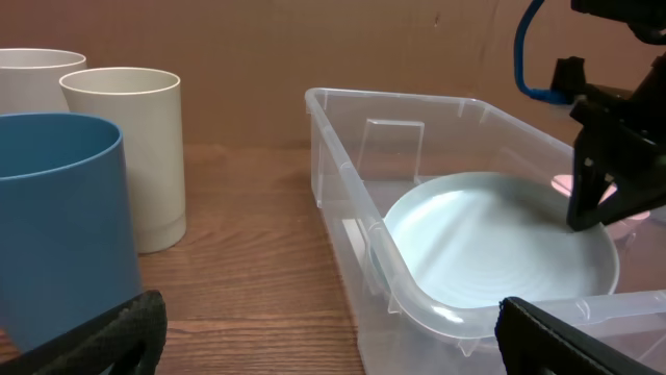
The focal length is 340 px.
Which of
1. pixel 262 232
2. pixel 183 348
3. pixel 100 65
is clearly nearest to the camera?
pixel 183 348

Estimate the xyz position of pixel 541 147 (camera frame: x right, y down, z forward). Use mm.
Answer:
(244, -49, 396)

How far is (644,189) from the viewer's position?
224 mm

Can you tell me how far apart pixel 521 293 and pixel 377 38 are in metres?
0.44

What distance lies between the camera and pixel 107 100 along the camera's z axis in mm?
254

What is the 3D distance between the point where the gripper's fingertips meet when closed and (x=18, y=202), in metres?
0.17

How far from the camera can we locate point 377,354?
23.1 cm

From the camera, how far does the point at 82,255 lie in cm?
19.5

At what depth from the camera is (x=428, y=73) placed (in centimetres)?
59.0

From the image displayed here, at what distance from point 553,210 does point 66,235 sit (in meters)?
0.38

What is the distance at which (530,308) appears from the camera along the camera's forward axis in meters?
0.08

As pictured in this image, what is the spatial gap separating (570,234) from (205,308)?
32.9cm

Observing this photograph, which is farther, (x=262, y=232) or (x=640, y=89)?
(x=262, y=232)

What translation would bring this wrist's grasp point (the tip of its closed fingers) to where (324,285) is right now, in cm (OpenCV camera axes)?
(-0.9, 6.2, 23.9)

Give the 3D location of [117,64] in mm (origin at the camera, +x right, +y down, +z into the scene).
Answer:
(-330, -190, 509)

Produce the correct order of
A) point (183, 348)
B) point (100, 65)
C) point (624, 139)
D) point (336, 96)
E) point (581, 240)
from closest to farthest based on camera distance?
point (624, 139), point (183, 348), point (581, 240), point (336, 96), point (100, 65)

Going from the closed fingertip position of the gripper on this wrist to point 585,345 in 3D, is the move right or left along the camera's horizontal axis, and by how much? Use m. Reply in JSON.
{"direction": "right", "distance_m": 0.050}

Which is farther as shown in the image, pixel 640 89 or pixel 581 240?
pixel 581 240

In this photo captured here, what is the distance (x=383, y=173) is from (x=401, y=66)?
0.19 metres

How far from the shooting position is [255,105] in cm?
57.3

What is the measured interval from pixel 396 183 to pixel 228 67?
1.063ft

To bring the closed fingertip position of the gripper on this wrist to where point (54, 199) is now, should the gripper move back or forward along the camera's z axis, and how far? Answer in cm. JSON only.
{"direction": "forward", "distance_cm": 7.7}

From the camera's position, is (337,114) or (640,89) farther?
(337,114)

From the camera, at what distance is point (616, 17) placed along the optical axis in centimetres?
23.1

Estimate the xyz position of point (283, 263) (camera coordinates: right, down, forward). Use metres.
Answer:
(-0.053, 0.078, 0.356)

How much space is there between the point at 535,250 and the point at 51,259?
1.170 ft

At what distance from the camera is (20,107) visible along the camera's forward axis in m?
0.31
